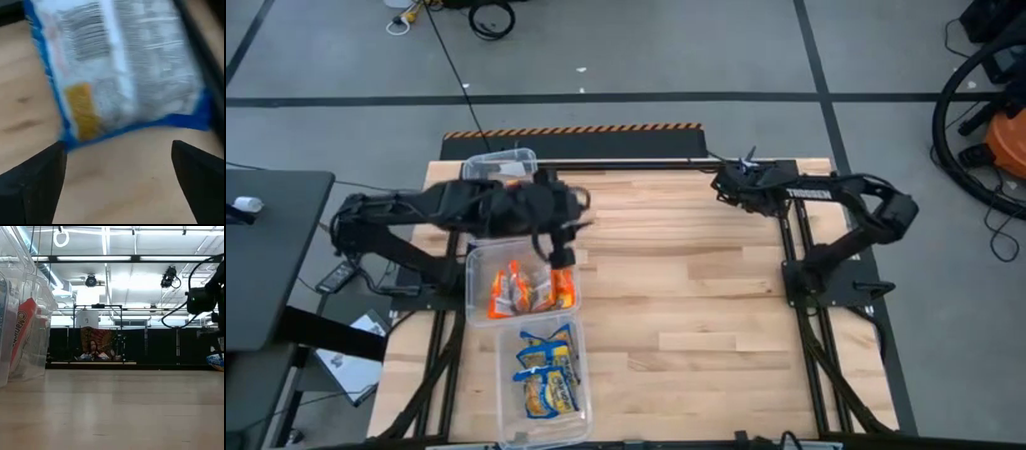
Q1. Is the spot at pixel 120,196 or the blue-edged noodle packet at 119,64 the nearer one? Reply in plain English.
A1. Comparing the spot at pixel 120,196 with the blue-edged noodle packet at 119,64, the nearer to the camera is the blue-edged noodle packet at 119,64.

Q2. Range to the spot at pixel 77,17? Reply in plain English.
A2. The spot at pixel 77,17 lies at roughly 5.0 in from the camera.

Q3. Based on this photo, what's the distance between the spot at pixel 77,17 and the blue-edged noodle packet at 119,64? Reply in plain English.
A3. From the spot at pixel 77,17 to the blue-edged noodle packet at 119,64 it is 1.6 in.

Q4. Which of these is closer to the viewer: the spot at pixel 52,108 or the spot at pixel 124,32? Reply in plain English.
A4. For the spot at pixel 52,108 versus the spot at pixel 124,32, closer to the camera is the spot at pixel 124,32.

